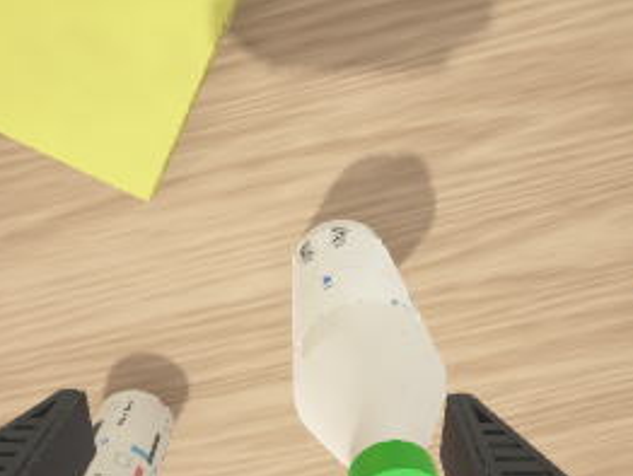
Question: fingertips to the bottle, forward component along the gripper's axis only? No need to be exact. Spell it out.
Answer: seven centimetres

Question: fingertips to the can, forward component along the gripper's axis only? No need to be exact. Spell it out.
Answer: fifteen centimetres

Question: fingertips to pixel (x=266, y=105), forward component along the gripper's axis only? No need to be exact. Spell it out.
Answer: twenty-three centimetres

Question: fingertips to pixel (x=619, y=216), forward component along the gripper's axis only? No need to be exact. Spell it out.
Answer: twenty-five centimetres

